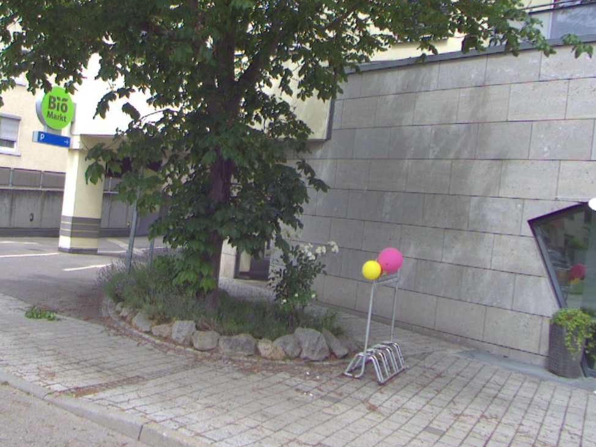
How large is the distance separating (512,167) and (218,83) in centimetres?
443

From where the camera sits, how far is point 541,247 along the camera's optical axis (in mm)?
8919

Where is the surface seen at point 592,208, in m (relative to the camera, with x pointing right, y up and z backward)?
(3.75, 0.19, -8.61)

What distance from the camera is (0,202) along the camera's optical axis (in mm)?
16252

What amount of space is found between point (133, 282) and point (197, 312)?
1299mm

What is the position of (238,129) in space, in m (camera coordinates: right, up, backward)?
(-0.65, 0.97, -6.44)

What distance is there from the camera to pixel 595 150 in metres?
8.49

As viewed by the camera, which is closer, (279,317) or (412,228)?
(279,317)

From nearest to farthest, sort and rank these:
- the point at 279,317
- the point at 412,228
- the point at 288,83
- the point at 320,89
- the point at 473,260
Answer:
the point at 288,83
the point at 320,89
the point at 279,317
the point at 473,260
the point at 412,228

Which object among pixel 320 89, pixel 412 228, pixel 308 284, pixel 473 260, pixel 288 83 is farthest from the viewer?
pixel 412 228

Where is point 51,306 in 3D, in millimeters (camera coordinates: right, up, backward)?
(-3499, -1146, -8195)

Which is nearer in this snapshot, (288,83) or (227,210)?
(288,83)

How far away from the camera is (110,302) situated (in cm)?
886

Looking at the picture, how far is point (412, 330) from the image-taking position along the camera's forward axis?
996 cm

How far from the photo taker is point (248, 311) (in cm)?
789

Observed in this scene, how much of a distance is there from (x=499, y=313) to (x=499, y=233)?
3.53 feet

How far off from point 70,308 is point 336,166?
211 inches

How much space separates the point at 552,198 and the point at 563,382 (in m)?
2.34

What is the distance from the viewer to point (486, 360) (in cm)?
862

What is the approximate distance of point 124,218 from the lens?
24.2 metres

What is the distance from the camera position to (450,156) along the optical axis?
972 cm

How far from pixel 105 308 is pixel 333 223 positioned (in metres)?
4.51

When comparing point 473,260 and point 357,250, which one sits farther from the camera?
point 357,250
